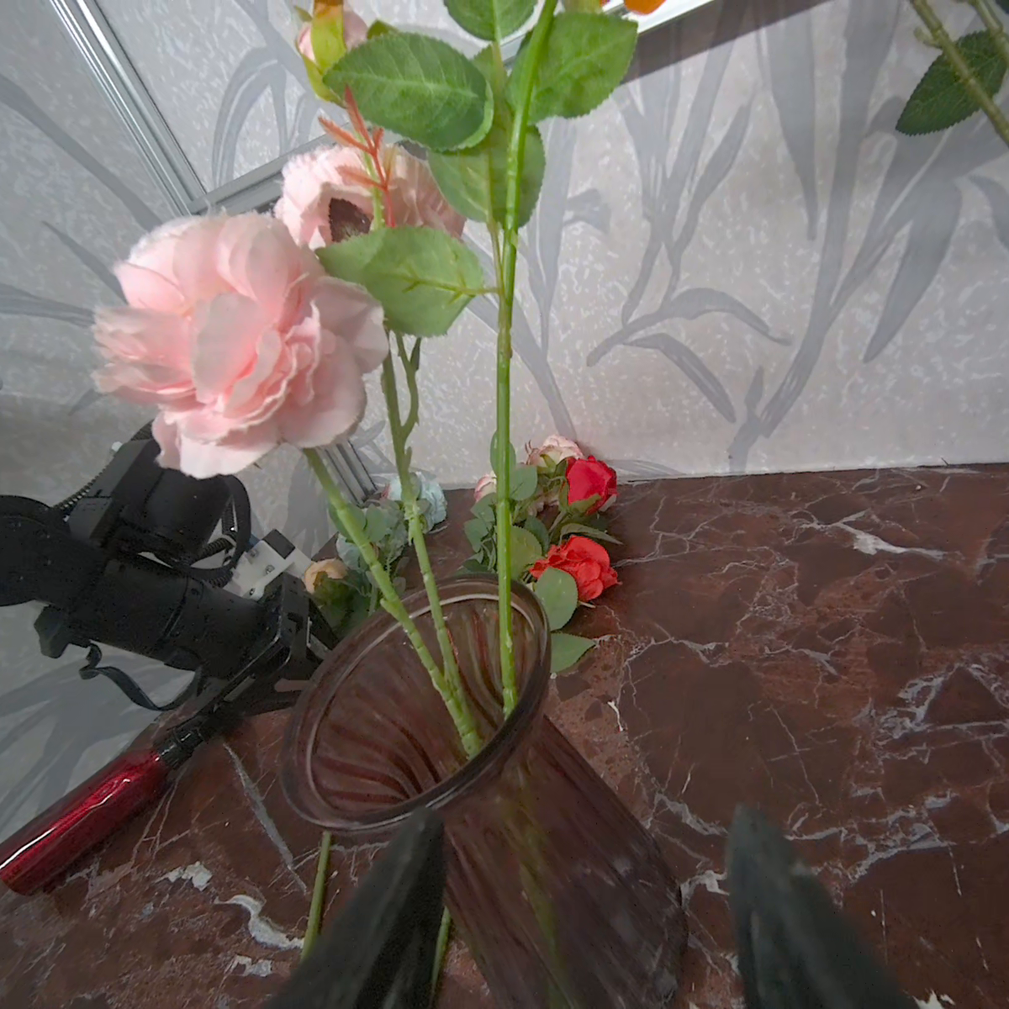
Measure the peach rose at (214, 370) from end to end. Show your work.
True size ≈ 6.8 cm
Edges: (158, 441), (310, 253)
Size in pixels = sqrt((310 - 158)^2 + (441 - 253)^2) = 242 px
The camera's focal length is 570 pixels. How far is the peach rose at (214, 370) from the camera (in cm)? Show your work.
Distance = focal length * true size / size in pixels = 570 * 6.8 / 242 = 16.0 cm
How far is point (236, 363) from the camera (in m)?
0.150
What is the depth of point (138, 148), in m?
0.669
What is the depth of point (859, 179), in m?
0.448
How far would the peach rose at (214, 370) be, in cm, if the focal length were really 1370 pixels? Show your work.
Distance = focal length * true size / size in pixels = 1370 * 6.8 / 242 = 38.5 cm
